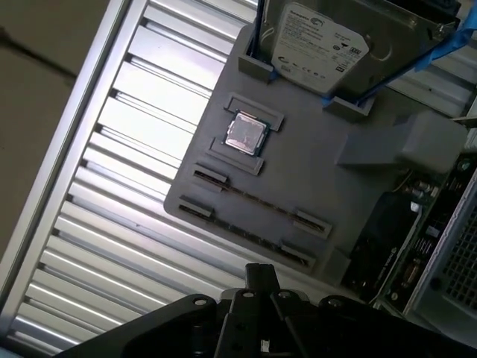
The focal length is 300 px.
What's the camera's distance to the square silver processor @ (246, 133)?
0.284 m
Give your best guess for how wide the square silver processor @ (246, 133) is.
0.037 m
